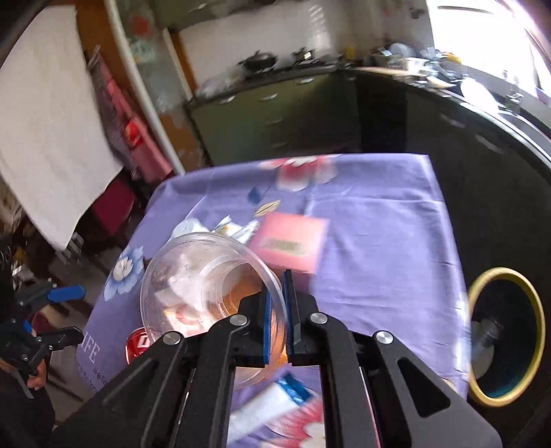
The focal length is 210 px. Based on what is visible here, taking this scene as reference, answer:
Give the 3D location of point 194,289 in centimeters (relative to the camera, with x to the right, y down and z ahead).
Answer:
(-5.7, 4.5, 14.2)

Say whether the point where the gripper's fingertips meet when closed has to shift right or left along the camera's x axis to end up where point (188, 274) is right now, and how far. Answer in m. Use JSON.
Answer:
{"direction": "left", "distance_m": 0.061}

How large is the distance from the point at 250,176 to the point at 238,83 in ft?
5.439

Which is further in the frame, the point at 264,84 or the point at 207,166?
the point at 207,166

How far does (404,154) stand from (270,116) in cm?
151.2

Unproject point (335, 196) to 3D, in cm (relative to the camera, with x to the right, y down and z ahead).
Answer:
(10.6, -5.2, 35.0)

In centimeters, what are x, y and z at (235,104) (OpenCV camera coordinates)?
(-31.2, -100.8, 151.4)

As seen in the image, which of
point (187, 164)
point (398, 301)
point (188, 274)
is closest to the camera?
point (188, 274)

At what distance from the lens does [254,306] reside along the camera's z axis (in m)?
0.092

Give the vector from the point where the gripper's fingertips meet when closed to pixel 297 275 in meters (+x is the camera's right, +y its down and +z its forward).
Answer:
(0.023, 0.013, 0.081)

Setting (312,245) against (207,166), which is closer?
(312,245)

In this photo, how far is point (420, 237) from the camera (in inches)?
9.82

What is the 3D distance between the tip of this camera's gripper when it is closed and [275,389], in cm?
13.0

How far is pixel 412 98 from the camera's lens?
0.678m

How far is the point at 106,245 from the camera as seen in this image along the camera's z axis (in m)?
1.158

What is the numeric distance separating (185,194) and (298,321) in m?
0.481

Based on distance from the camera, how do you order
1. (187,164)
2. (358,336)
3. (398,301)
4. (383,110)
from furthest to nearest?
(187,164) > (383,110) > (398,301) > (358,336)

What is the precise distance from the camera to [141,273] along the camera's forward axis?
0.342 m

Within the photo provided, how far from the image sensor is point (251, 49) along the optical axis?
153.4cm

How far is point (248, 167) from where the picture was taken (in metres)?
0.450

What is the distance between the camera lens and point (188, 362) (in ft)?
0.207

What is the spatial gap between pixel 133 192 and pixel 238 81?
4.520 feet

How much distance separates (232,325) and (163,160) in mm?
1355

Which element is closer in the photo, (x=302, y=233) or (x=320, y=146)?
(x=302, y=233)

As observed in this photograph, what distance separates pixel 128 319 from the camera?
0.274 meters

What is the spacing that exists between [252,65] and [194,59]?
687mm

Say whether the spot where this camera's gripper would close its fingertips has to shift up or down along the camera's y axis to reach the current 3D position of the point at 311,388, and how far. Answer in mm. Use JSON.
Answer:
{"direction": "down", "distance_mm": 126}
